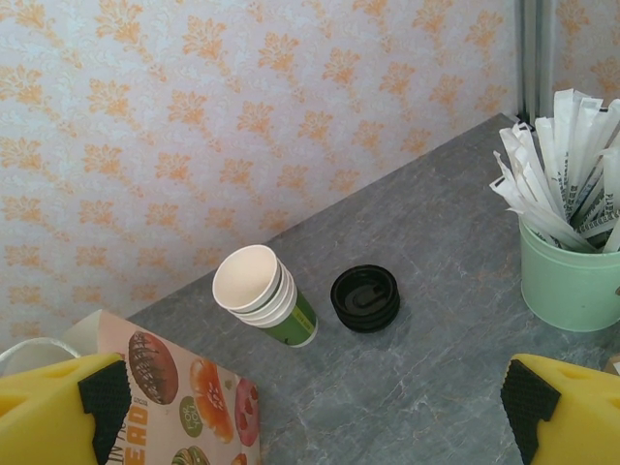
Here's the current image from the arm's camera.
Jaw opening for the spare lids @ (365, 298)?
~9 centimeters.
Depth reading at the spare lids @ (365, 298)?
~52 centimeters.
What depth does the camera see the tabletop @ (436, 369) at?
~46 centimeters.
